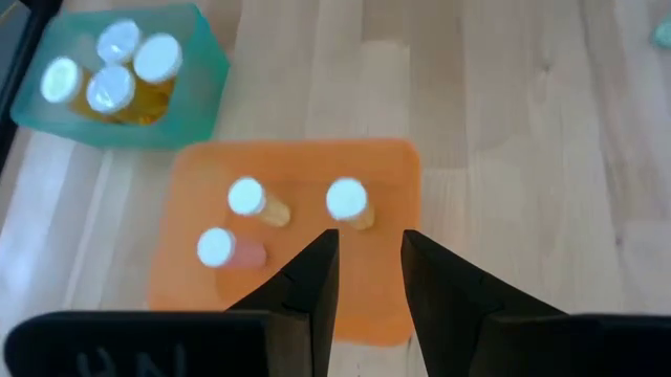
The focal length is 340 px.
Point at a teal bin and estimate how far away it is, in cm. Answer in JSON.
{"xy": [185, 127], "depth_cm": 30.5}
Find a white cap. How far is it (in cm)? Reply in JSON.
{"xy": [157, 62], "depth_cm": 29.9}
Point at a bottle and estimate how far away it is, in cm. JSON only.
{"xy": [122, 97], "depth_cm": 29.9}
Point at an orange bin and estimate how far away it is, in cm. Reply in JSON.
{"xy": [297, 168], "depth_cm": 28.1}
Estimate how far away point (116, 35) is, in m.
0.320
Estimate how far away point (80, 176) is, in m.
0.376
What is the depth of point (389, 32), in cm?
33.1
